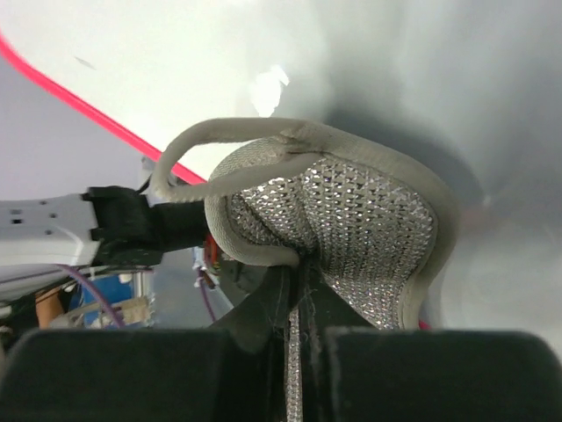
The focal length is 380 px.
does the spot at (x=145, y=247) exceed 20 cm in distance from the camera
Yes
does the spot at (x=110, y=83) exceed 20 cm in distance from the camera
No
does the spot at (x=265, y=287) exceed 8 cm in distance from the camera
Yes
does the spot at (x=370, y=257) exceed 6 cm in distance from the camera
Yes
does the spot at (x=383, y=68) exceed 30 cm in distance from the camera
No
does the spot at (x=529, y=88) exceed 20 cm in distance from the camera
No
